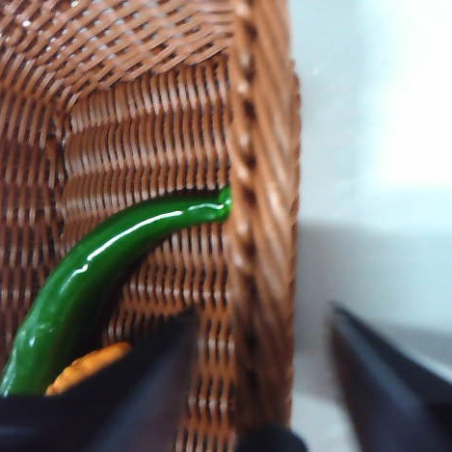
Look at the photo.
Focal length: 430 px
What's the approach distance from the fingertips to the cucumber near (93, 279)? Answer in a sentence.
The cucumber near (93, 279) is 1.8 inches ahead.

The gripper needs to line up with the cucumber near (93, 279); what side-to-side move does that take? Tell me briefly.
2.8 inches to the left, more or less.

